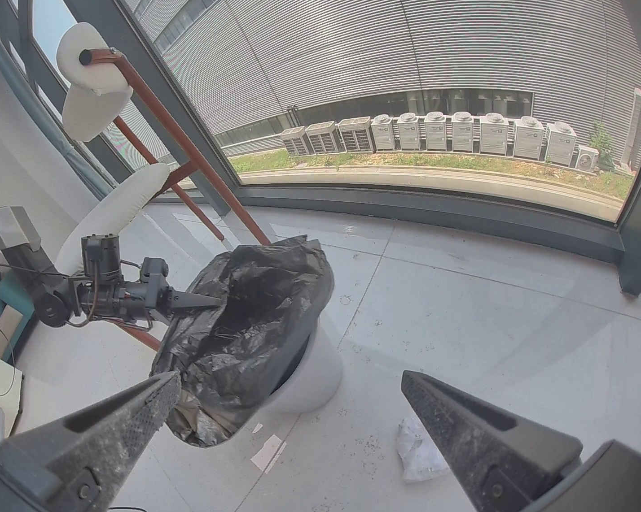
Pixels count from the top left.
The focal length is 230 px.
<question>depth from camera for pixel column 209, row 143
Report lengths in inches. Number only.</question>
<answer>35.4</answer>
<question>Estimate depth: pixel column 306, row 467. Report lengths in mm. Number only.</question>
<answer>350</answer>
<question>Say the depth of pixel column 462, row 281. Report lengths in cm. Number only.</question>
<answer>50.1</answer>
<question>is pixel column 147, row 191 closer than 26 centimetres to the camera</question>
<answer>no</answer>
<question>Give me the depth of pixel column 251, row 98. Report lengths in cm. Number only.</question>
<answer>66.3</answer>
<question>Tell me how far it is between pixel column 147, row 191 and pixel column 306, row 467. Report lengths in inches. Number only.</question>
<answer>24.8</answer>
